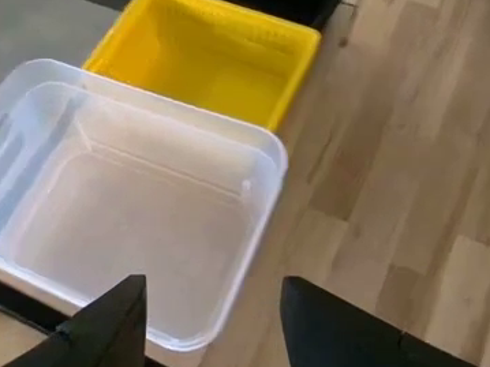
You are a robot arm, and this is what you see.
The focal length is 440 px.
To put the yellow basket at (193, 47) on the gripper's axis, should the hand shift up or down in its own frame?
Up
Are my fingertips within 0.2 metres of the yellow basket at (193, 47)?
No
